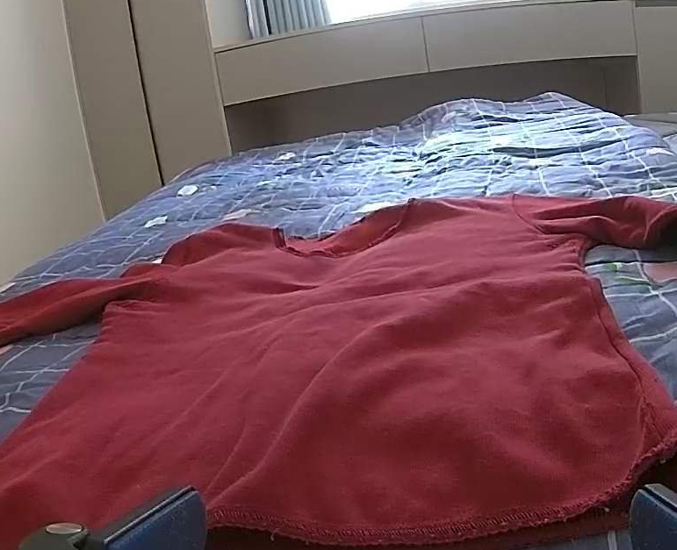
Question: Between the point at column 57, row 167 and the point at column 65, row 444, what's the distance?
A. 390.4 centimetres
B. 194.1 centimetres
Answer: B

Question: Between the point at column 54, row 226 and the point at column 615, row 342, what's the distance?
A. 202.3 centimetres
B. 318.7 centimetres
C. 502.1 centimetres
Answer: A

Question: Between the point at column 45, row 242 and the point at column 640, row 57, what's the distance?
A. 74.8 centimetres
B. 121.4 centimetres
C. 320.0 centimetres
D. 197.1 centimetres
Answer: D

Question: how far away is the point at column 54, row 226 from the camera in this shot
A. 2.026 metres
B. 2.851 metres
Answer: A

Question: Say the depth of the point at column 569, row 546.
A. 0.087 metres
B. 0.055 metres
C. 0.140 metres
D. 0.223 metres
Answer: D

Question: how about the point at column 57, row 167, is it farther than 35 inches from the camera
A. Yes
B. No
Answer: A

